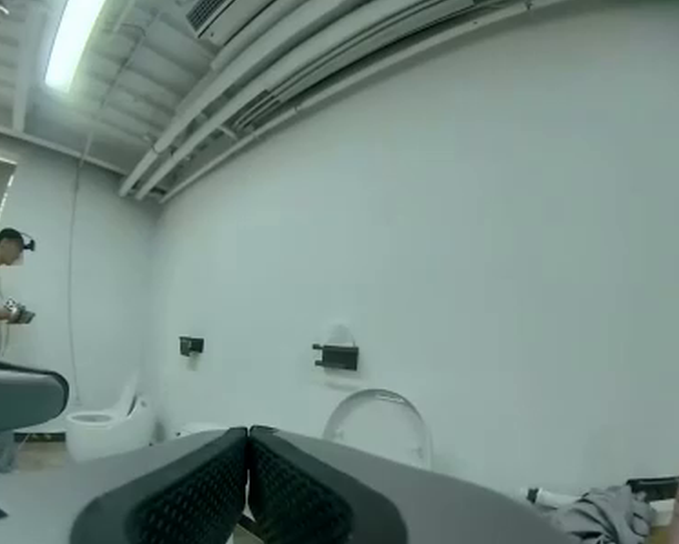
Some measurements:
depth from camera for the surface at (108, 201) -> From the lens, the surface at (108, 201) is about 2.28 m away.
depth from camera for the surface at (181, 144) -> From the lens, the surface at (181, 144) is about 1.96 m away.
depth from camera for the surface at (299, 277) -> From the lens, the surface at (299, 277) is about 1.47 m away.
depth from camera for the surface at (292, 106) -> From the lens, the surface at (292, 106) is about 1.76 m away.
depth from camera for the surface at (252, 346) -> From the lens, the surface at (252, 346) is about 1.52 m away.
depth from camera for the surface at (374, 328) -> From the lens, the surface at (374, 328) is about 1.19 m away.
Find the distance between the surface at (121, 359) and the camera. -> The z-distance from the camera to the surface at (121, 359) is 2.06 m.
